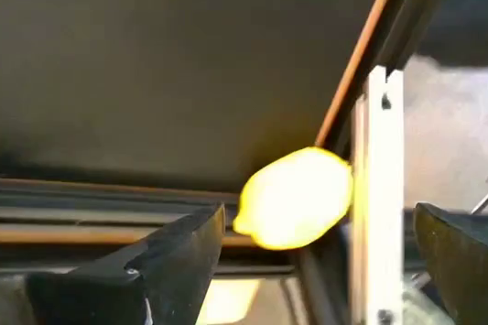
object width the yellow lemon at (295,198) - 2.1 inches.
max dimension of the yellow lemon at (295,198) - 3.0 inches.
the yellow lemon at (295,198) z distance from camera - 6.6 inches.
